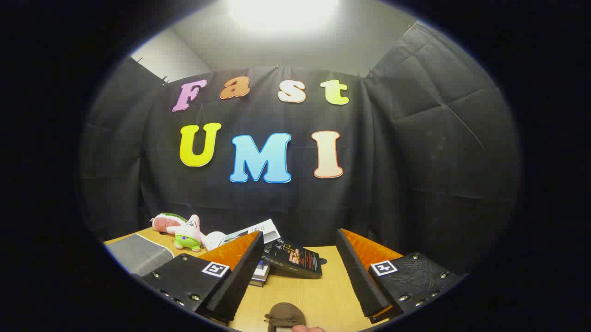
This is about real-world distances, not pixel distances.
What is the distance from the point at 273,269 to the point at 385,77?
144.6cm

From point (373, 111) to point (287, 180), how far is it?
800 mm

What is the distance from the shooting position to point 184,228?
0.509 meters

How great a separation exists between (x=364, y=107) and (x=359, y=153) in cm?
39.5

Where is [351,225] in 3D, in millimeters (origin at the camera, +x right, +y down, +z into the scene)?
(313, 378, 851)

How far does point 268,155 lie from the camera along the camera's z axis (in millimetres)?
837

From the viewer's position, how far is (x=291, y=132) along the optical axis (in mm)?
865

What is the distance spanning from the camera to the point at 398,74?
0.637 m

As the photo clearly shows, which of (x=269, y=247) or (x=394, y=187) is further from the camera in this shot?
(x=394, y=187)

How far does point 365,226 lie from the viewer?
0.836 meters

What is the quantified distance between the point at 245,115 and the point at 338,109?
60.8cm

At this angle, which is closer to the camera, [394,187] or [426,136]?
[426,136]

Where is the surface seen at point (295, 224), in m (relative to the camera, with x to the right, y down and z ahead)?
(-0.029, 0.346, 0.820)

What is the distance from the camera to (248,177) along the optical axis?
2.681 ft

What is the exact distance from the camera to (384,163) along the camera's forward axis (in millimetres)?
794

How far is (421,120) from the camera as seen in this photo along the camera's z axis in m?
0.549

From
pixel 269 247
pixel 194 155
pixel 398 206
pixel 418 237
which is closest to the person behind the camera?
pixel 269 247
